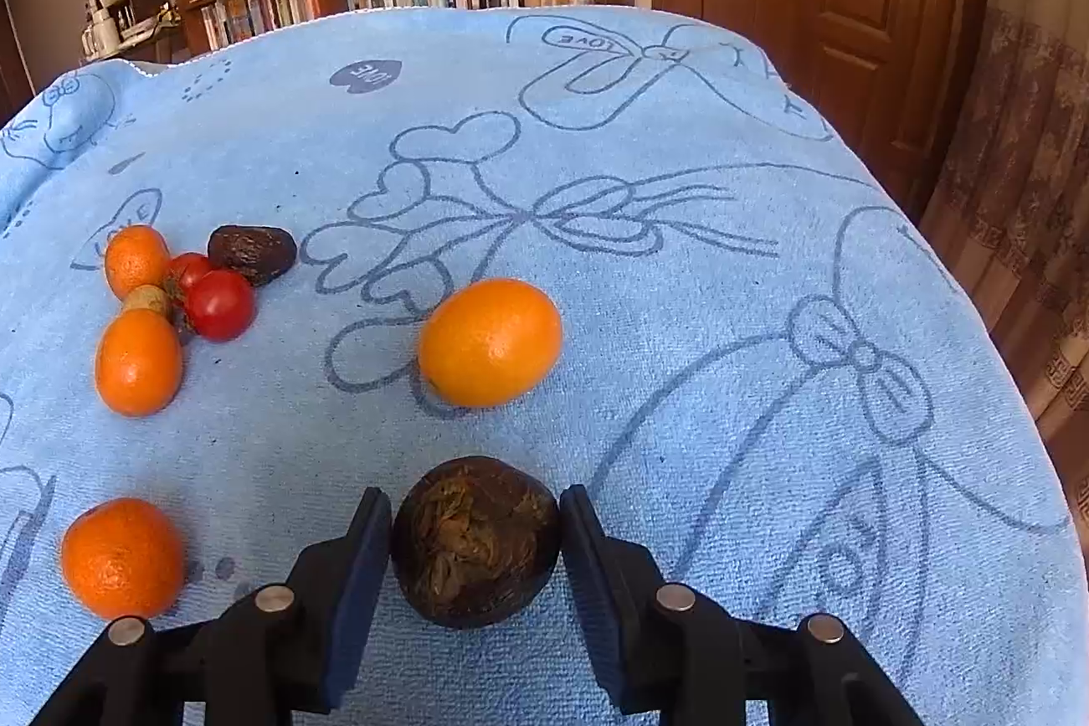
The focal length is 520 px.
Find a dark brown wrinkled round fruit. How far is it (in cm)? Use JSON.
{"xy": [477, 527], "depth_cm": 10.5}
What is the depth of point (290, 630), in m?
0.069
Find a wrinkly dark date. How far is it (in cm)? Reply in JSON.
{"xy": [263, 255], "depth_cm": 19.6}
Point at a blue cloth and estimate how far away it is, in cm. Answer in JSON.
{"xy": [774, 395], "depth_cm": 15.4}
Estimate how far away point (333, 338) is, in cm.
18.6
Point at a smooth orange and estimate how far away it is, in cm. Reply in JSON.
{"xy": [490, 339], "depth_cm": 14.4}
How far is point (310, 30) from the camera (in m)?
0.443
